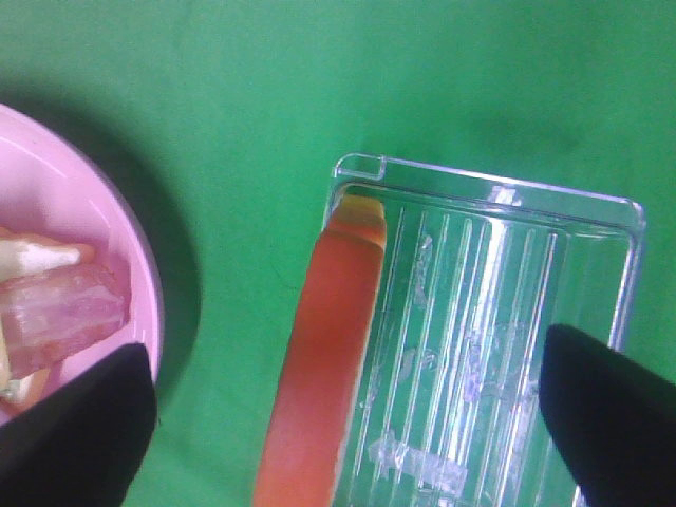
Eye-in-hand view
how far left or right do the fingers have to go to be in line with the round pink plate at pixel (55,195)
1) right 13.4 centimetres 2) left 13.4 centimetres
2

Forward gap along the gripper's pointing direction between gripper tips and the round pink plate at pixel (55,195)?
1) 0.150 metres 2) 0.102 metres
1

